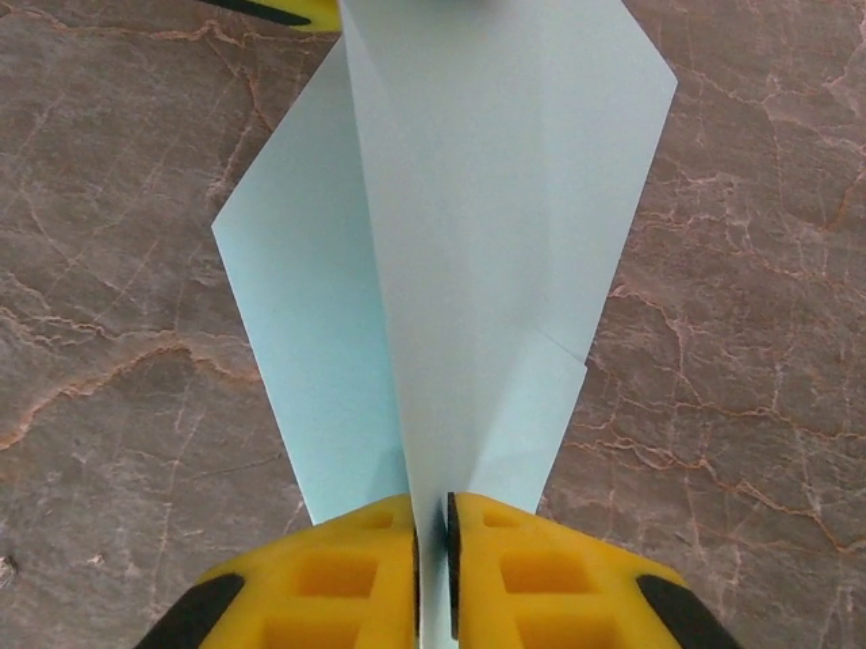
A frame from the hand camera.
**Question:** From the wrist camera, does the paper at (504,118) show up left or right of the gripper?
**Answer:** right

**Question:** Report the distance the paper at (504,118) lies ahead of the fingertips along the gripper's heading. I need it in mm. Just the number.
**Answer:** 84

